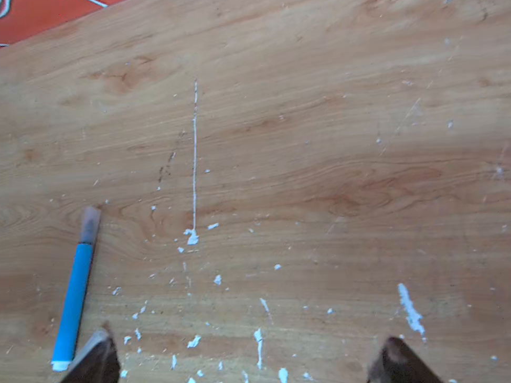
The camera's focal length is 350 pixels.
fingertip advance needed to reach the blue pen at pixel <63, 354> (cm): 13.3
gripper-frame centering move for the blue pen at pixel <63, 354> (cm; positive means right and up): -15.3, -18.5
